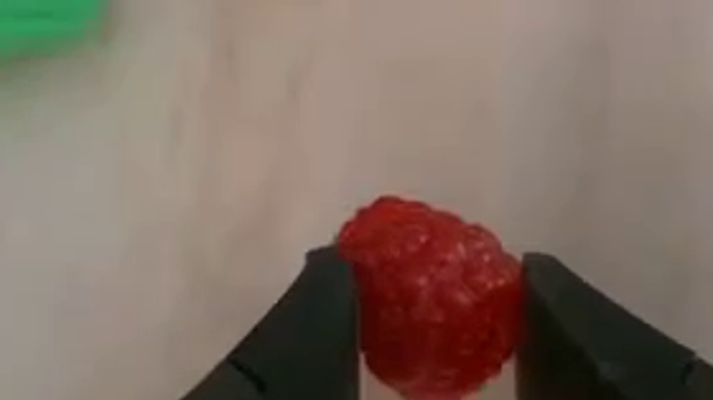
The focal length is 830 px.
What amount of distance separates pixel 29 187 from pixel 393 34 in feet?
0.216

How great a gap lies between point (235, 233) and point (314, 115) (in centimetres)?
2.3

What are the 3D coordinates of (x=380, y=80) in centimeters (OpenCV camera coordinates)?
(0.4, -2.0, 14.0)

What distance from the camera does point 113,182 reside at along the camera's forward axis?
0.138 metres

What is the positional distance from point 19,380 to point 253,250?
4.1 centimetres

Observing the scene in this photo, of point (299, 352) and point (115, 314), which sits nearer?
point (299, 352)

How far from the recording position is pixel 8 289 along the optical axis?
0.135 m

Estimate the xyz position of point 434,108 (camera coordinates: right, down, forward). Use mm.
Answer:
(13, -16, 139)

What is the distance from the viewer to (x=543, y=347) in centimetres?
8.6

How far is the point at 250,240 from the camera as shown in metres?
0.135

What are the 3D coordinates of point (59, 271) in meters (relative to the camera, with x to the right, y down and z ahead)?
(-0.048, 0.011, 0.135)

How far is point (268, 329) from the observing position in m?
0.083

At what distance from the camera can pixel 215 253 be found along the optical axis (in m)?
0.135

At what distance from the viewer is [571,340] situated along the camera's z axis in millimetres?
79

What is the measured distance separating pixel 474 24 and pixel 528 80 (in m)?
0.013

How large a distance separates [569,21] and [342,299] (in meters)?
0.074

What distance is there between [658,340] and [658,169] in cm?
6.3

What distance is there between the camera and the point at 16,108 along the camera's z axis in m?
0.140

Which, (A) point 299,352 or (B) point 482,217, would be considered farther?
(B) point 482,217

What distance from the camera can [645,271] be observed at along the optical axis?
0.132 m

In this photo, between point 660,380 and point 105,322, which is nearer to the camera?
point 660,380
